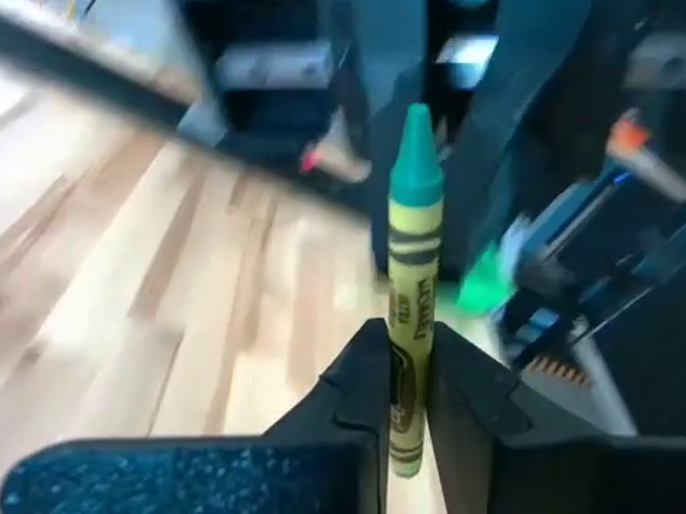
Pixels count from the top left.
The distance between the lens and the point at x=33, y=380 is 28.9 centimeters.
The 3D distance between the point at x=413, y=154 and the green crayon at x=413, y=214 comes to 0.9 centimeters.
Between the green crayon at x=413, y=214 and the point at x=663, y=383, the object deeper in the scene is the point at x=663, y=383.
The additional distance from the camera to the point at x=97, y=384, beyond the point at x=413, y=154, is 23.5 centimeters.
Relative to the camera, the point at x=515, y=411 sits at a depth of 6.4 centimeters.
The camera sees the point at x=492, y=143 at a depth of 8.7 centimeters.
The distance from the camera to the point at x=582, y=353 is 267.2 centimeters.
